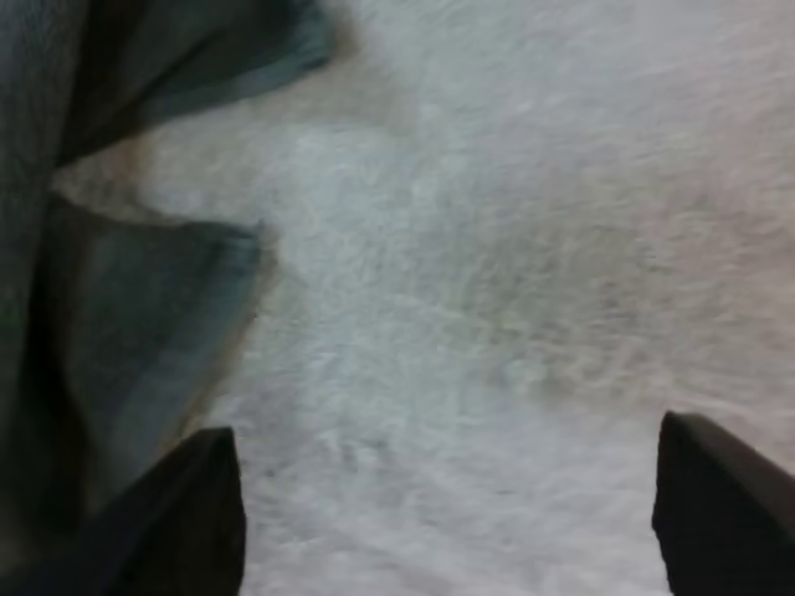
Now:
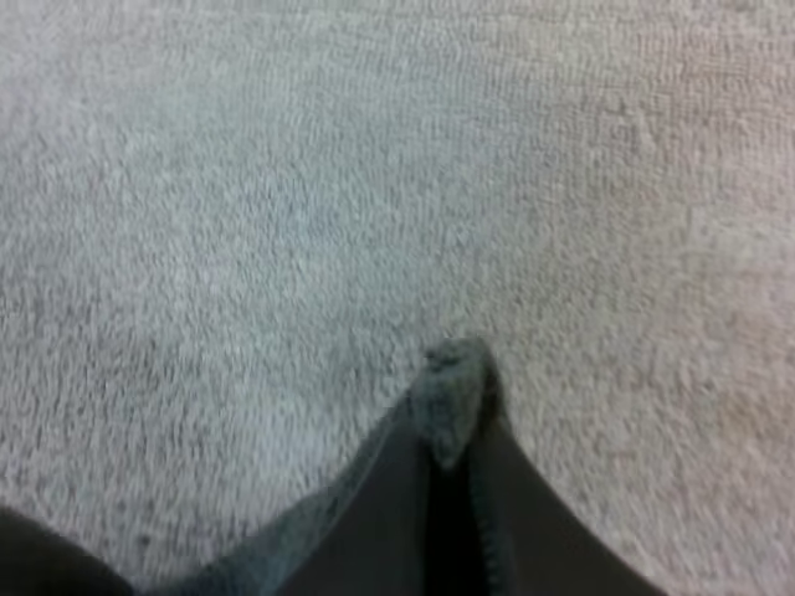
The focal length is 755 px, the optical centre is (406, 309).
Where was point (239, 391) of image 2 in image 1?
[304, 140]
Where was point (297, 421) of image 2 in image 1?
[354, 178]
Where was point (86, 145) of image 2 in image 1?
out of view
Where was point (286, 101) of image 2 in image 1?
out of view
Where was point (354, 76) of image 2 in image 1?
out of view
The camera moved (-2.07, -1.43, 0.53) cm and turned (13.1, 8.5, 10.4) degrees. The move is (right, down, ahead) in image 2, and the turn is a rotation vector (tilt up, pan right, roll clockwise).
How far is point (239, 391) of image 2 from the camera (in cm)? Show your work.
Match in image 1: (304, 140)
Lens distortion: small
Without the rotation = (304, 140) rotated by (-13.1, -8.5, -10.4) degrees = (177, 344)
Parallax in x = 177 - 239 = -62 px
Pixels from centre = 177 - 406 = -229 px
Depth = (focal length * move right - pixels from centre * move ahead) / parallax = (755 * (-2.07) - (-229) * 0.53) / (-62) = (-1562.85 - (-121.37)) / (-62) = -1441.48 / (-62) = 23.2 cm
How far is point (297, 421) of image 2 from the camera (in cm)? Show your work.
Match in image 1: (354, 178)
Lens distortion: small
Without the rotation = (354, 178) rotated by (-13.1, -8.5, -10.4) degrees = (233, 372)
Parallax in x = 233 - 297 = -64 px
Pixels from centre = 233 - 406 = -173 px
Depth = (focal length * move right - pixels from centre * move ahead) / parallax = (755 * (-2.07) - (-173) * 0.53) / (-64) = (-1562.85 - (-91.69)) / (-64) = -1471.16 / (-64) = 23.0 cm
